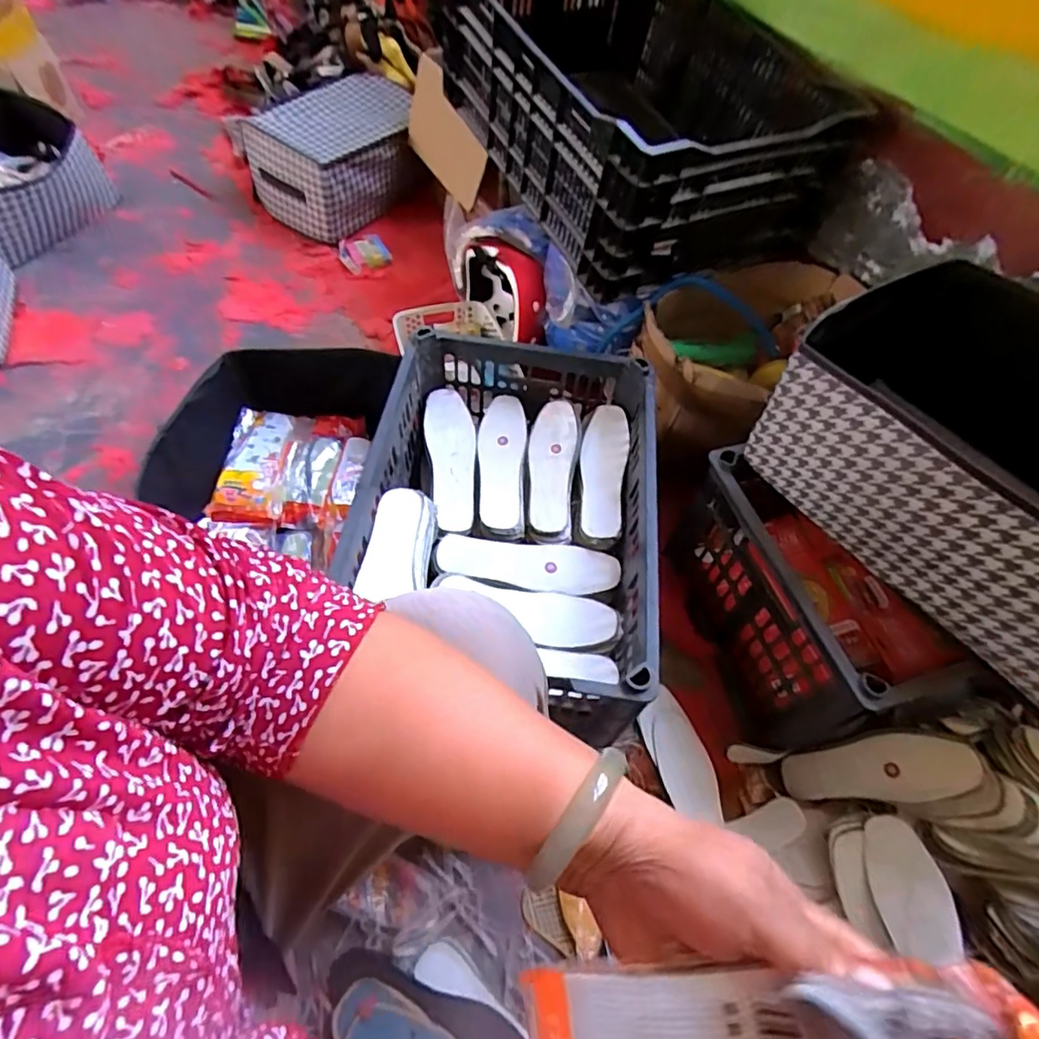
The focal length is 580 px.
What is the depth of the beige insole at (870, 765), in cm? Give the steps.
Edges: (780, 770), (985, 770)
Physical size ~ 23.3 cm
Size in the image = 985 - 780 = 205 px
Distance = focal length * physical size / size in the image = 580 * 23.3 / 205 = 65.9 cm
